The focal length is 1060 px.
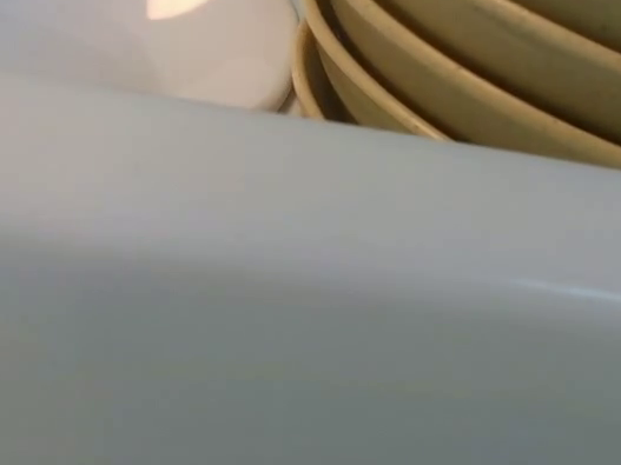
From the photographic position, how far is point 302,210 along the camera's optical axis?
5.54 inches

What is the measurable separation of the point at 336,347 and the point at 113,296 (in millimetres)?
30

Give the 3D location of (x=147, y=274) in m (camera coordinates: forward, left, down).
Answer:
(0.138, 0.020, 0.005)

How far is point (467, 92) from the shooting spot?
21.1 cm

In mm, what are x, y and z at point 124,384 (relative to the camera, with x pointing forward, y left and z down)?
(154, 26, 22)

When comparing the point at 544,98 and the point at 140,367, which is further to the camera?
the point at 544,98

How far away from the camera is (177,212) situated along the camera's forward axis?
0.14m

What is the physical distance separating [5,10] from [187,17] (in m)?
0.05

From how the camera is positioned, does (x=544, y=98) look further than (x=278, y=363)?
Yes

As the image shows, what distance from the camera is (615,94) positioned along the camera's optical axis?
19.4cm

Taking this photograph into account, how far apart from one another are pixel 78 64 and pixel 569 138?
15.8cm

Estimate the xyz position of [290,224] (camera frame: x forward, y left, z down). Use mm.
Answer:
(139, 3, -1)

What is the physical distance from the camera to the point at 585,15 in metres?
0.19

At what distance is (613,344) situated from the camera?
137 mm

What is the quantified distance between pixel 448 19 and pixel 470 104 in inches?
0.67

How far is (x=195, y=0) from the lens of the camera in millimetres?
315

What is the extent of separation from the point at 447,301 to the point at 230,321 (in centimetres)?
2.9

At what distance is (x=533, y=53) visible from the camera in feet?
0.65

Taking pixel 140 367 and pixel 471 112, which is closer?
pixel 140 367

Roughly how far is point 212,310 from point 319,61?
13.1cm

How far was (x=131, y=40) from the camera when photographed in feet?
1.04
